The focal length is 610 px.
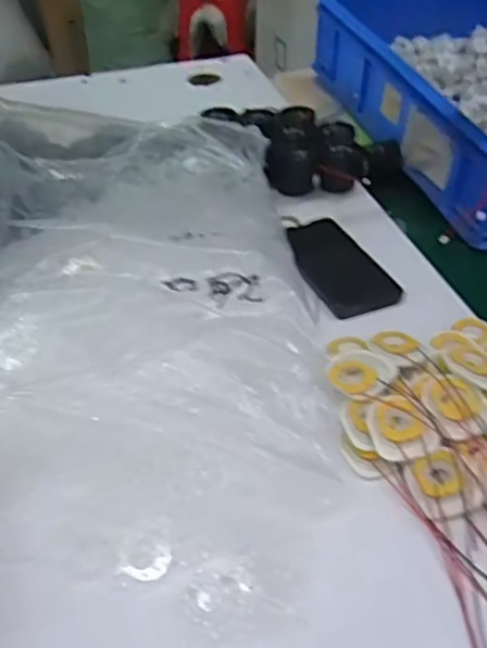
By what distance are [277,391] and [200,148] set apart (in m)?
0.37

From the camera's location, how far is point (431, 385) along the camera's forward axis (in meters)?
0.51

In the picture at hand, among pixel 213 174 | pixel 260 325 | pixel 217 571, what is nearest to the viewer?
pixel 217 571

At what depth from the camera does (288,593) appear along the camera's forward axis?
1.270 feet

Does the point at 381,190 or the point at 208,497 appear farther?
the point at 381,190

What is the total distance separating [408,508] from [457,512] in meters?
0.04

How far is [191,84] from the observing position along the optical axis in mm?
1140

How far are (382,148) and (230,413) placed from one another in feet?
1.99

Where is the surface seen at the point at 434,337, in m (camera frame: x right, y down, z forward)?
(0.181, 0.017, 0.598)

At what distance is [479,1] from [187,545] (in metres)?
1.19

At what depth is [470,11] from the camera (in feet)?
4.09

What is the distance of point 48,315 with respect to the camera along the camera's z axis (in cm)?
50.1

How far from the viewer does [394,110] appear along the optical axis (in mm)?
952

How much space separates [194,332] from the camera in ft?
1.61

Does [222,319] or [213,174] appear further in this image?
[213,174]

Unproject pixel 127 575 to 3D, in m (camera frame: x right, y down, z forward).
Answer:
(-0.080, 0.175, 0.395)

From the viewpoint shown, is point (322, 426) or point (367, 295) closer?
point (322, 426)

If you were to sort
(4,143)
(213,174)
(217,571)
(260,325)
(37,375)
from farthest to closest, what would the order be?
(213,174), (4,143), (260,325), (37,375), (217,571)

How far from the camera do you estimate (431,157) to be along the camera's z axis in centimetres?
88.5

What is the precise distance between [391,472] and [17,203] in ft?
1.39

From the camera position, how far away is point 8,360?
0.49m

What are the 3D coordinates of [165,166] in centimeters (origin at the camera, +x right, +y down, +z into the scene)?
(-9.2, -17.5, 74.4)

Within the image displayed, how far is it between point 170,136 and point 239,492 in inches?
19.30
